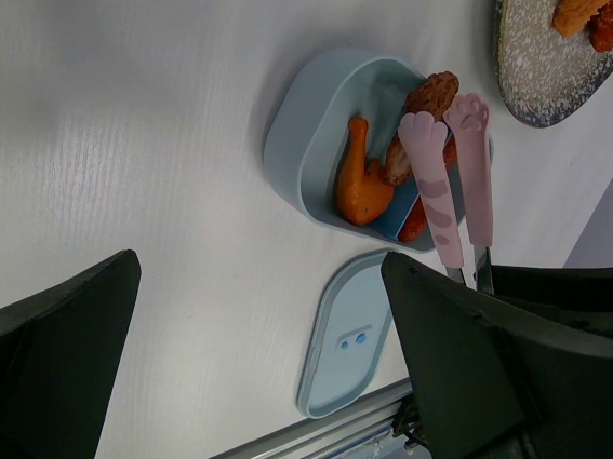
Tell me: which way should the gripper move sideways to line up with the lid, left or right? right
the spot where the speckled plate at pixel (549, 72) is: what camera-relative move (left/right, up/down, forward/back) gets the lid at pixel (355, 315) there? 7.0 inches right, 8.7 inches up, 0.1 inches back
